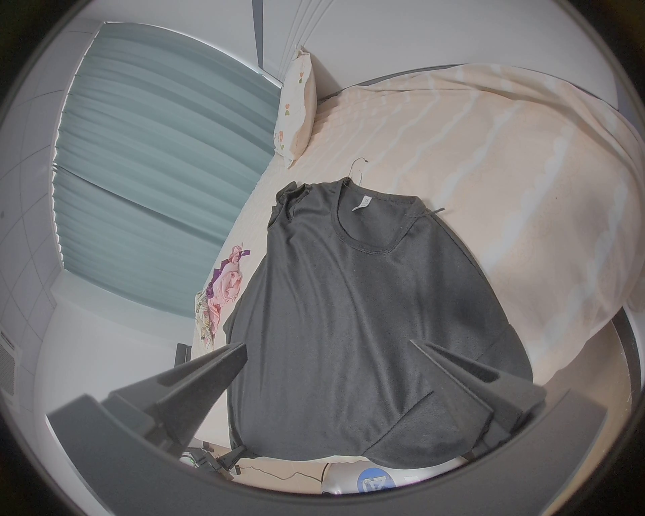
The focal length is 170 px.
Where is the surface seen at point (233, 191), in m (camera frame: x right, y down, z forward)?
(-0.836, -0.635, 1.495)

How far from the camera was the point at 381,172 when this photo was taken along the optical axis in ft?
0.795

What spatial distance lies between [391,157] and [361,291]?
0.690 ft

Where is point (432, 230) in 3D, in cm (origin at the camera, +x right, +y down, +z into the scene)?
(10.4, -2.6, 14.5)

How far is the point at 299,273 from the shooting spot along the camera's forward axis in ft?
0.990

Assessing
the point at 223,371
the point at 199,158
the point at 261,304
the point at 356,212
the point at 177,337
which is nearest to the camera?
the point at 223,371

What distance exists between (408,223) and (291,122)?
0.614 metres

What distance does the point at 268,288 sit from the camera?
36.8 centimetres

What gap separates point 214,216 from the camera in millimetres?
1570

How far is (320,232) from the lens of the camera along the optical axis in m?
0.295

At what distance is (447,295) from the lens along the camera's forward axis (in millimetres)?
120

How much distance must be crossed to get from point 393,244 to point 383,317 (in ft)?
0.251

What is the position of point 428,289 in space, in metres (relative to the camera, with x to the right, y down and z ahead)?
(0.091, 0.026, 0.133)

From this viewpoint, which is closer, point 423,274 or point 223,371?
point 223,371

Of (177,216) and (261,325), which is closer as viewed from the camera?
(261,325)

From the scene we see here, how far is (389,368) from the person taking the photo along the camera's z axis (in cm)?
13.0

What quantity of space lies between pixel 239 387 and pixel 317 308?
31.8 cm

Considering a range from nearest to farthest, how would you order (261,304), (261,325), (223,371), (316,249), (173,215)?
(223,371) < (316,249) < (261,325) < (261,304) < (173,215)

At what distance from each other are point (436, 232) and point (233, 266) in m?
0.700

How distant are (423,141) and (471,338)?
0.246 m

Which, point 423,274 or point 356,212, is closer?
point 423,274

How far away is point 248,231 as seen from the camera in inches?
30.76

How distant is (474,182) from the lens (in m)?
0.128
